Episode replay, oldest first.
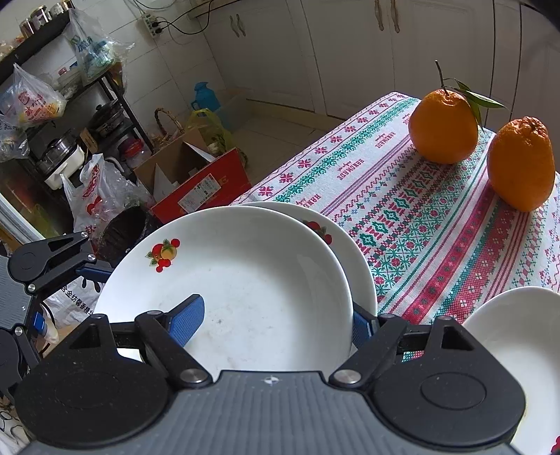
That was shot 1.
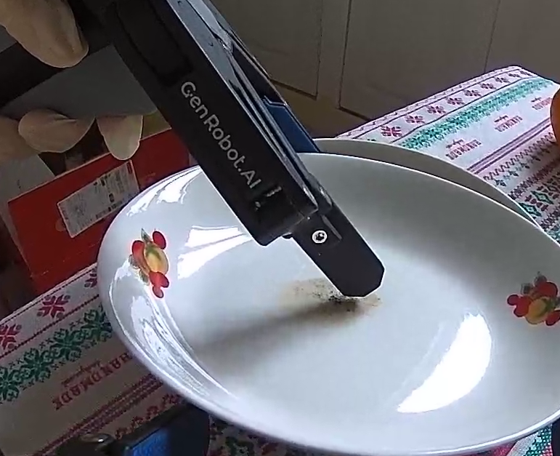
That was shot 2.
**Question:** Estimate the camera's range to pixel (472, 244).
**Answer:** 19.6 cm

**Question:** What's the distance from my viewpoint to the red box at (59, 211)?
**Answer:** 74.3 cm

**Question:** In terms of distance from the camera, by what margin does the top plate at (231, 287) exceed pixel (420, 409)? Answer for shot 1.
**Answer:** 13.0 cm

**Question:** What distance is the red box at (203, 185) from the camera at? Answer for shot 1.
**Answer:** 74.2 cm

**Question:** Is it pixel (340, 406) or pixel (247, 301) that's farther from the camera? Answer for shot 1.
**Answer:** pixel (247, 301)

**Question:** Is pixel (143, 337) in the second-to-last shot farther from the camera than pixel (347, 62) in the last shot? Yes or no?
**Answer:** no

